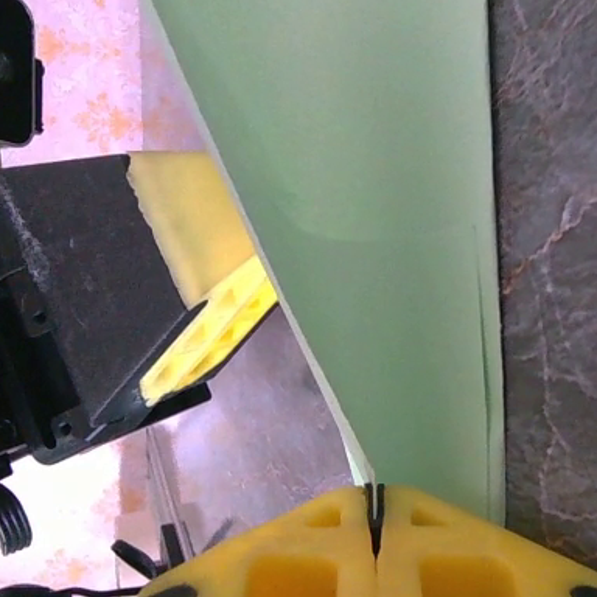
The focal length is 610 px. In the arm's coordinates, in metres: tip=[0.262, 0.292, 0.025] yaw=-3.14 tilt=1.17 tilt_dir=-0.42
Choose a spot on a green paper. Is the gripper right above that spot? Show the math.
Green paper: at (330, 42)
Going straight down, the gripper lands at: (455, 504)
Error right in the image: about -0.012 m
Error up in the image: about 0.074 m
Image right, in the arm's axes = (cos(yaw), sin(yaw)) = (cos(-3.14), sin(-3.14)) = (-1.000, -0.002)
Image up, in the arm's axes = (-sin(yaw), cos(yaw)) = (0.002, -1.000)
Move = error right * image right + error up * image up = -0.012 * (-1.000, -0.002) + 0.074 * (0.002, -1.000) = (0.012, -0.074) m
Target = tip + move = (0.262, 0.292) + (0.012, -0.074) = (0.274, 0.218) m
Distance to move = sqrt(0.012^2 + (-0.074)^2) = 0.075 m
Lined up (within 0.02 m)? 0.075 >= 0.02, so no
